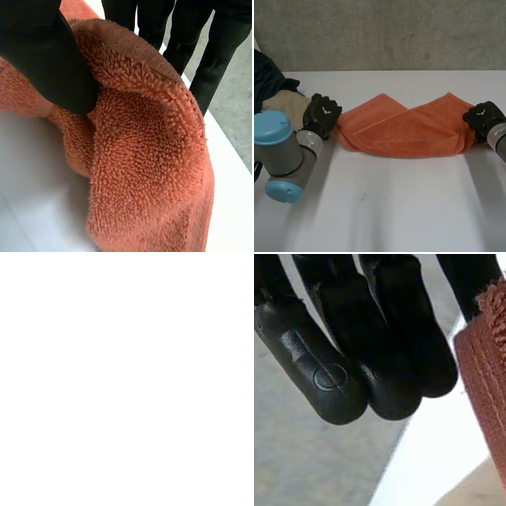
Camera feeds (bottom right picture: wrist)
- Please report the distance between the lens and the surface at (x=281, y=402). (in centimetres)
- 58.6 cm
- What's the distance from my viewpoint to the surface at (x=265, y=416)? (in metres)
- 0.582 m
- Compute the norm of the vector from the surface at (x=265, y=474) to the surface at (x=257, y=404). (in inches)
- 3.7 in
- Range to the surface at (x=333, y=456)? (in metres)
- 0.601 m
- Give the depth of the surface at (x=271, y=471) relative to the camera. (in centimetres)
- 58.4 cm
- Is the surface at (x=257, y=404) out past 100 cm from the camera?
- no
